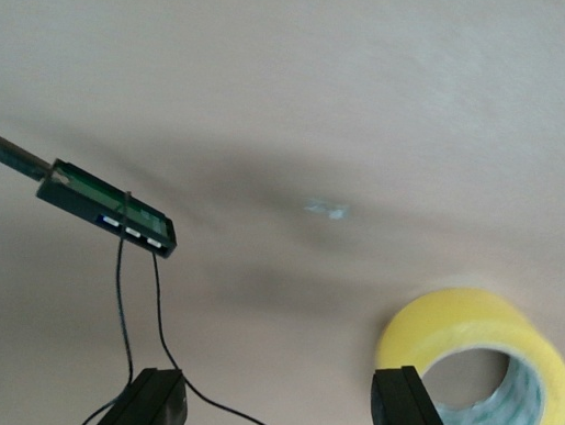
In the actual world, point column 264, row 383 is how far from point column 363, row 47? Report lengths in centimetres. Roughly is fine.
24 cm
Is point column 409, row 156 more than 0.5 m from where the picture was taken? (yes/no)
No
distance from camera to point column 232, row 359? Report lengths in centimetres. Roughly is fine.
31 cm
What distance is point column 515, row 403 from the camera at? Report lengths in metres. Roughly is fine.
0.27 m
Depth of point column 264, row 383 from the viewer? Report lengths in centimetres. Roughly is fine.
31 cm
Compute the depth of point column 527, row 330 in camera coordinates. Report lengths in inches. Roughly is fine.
10 in
